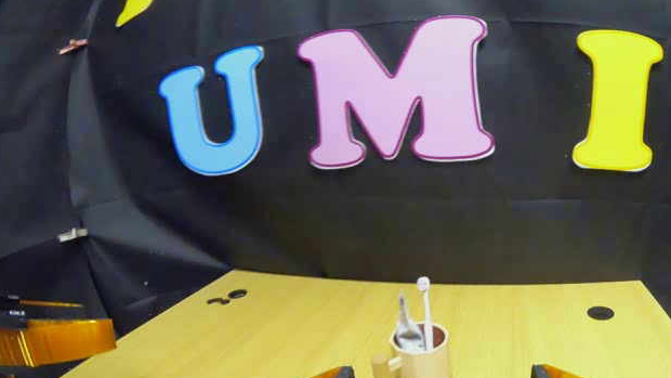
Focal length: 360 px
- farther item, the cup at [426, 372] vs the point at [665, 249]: the point at [665, 249]
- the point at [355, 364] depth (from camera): 483 mm
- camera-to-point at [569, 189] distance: 535 mm
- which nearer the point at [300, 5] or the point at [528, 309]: the point at [528, 309]
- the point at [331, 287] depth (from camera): 796 mm
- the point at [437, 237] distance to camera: 680 mm
